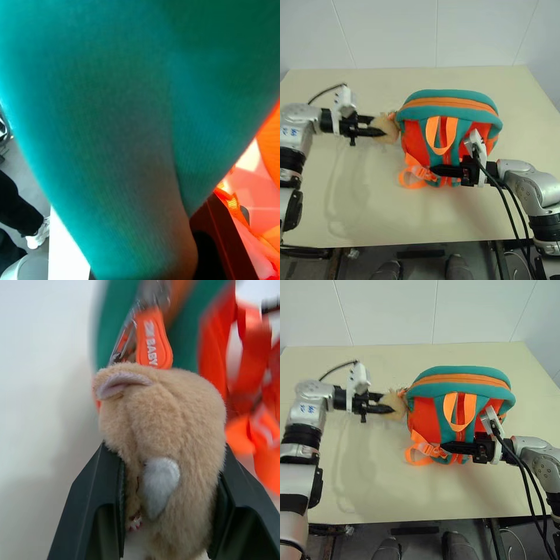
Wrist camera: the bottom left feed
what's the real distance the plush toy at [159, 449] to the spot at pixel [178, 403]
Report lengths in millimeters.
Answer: 15 millimeters
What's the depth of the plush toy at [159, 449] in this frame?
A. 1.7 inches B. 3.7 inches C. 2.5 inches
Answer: C.
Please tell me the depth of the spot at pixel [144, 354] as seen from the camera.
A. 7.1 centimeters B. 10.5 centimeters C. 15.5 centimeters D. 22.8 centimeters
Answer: B.
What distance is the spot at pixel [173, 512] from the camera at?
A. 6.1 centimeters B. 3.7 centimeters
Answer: A.
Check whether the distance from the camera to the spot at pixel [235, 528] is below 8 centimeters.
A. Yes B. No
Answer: A.
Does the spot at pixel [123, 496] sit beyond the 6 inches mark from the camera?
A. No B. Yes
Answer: A.
